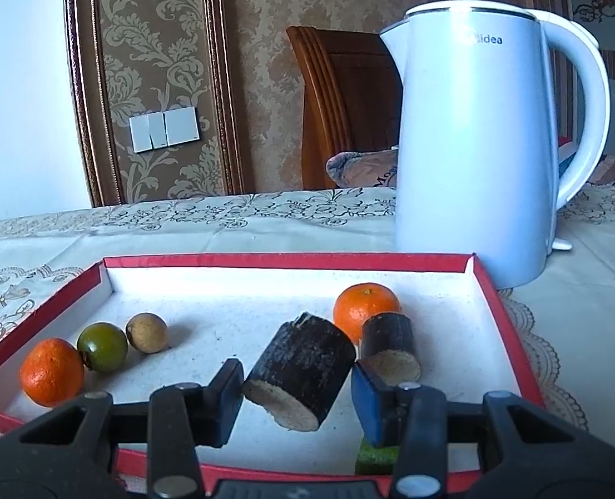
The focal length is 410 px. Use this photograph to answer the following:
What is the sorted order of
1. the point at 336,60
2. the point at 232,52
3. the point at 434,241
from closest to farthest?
the point at 434,241
the point at 232,52
the point at 336,60

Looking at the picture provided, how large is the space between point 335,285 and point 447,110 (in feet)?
0.544

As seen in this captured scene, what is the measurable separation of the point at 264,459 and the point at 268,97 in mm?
1154

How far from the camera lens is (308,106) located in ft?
3.904

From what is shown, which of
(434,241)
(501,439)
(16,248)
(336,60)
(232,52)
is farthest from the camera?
(336,60)

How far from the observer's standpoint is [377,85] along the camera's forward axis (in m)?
1.289

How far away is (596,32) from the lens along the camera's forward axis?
95.30 inches

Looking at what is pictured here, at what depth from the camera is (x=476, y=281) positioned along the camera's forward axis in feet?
0.924

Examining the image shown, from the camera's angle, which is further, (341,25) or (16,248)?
(341,25)

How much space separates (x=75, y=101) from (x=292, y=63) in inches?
26.29

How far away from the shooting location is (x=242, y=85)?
112.0 centimetres

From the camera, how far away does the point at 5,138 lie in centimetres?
79.3

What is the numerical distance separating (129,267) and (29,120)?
768 millimetres

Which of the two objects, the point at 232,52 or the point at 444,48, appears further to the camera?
the point at 232,52

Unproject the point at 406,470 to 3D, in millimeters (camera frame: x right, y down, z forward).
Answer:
(17, 36, 60)

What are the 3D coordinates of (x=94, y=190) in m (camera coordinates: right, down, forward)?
(-0.512, -0.147, 0.903)

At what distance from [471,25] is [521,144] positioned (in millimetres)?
102

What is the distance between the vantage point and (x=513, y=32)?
0.260 metres

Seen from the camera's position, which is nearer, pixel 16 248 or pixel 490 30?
pixel 490 30

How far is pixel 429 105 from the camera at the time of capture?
314 millimetres

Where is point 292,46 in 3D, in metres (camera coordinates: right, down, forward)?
(-0.042, -0.625, 1.167)

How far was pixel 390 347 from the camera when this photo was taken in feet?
0.674

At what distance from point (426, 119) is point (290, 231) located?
20.7cm
